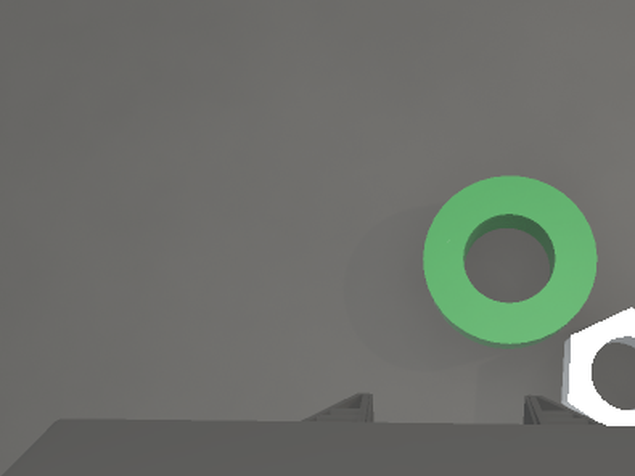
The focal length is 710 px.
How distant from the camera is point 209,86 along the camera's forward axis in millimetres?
308

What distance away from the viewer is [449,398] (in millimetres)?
255

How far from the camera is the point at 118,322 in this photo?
29.1cm

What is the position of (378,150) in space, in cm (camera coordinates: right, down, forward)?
(2.5, -3.5, 28.5)

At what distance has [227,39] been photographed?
0.312 m

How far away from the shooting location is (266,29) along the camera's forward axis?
309 mm

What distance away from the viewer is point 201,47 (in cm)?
31.4

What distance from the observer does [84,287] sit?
298 mm

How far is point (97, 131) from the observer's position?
0.314 meters

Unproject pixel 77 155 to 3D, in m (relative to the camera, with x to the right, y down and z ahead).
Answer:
(-0.099, -0.034, 0.313)

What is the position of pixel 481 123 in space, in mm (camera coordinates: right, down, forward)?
(65, -45, 278)

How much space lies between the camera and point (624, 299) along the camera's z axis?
0.250m
